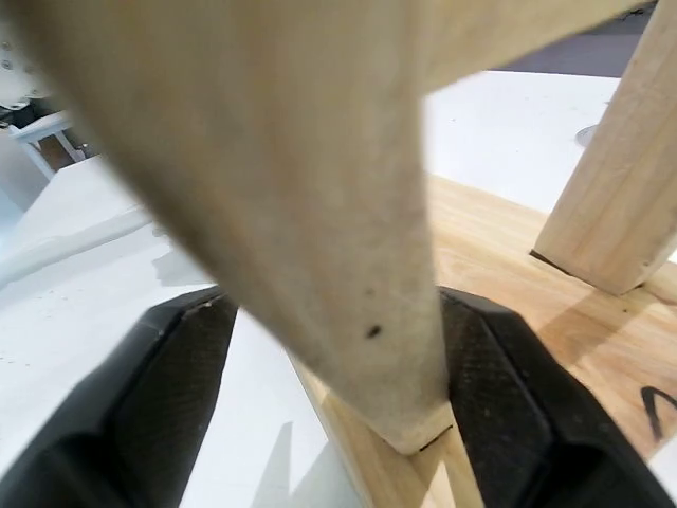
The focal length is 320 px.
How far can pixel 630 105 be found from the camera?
0.434ft

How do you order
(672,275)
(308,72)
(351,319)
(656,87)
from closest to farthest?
(308,72)
(351,319)
(656,87)
(672,275)

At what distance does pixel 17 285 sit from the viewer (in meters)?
0.336

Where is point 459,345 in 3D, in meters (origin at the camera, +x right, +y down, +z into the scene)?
(0.031, 0.019, 0.082)

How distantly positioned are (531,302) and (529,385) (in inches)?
4.95

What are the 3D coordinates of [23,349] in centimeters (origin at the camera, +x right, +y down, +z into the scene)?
(-24.7, 6.1, 25.0)

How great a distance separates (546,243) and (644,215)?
4.8 centimetres

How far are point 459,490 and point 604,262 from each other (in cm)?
13.1

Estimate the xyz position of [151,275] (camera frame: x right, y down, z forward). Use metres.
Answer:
(-0.169, 0.003, 0.294)

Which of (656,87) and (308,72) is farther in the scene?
(656,87)

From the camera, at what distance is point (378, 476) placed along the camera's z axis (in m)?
0.122

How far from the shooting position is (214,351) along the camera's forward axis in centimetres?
8.8

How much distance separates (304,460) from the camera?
14.3cm

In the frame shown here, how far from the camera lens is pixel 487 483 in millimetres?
72

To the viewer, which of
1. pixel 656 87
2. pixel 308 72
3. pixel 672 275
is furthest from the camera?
pixel 672 275

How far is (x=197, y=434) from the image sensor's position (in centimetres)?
8.0

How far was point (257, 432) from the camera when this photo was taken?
0.158 meters

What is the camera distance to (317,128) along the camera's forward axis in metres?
0.042

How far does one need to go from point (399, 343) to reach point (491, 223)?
0.647 ft

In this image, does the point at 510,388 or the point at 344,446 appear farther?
the point at 344,446

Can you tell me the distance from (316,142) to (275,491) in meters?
0.147

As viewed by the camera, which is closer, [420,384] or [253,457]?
[420,384]

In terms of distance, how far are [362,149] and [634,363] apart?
16.1 cm
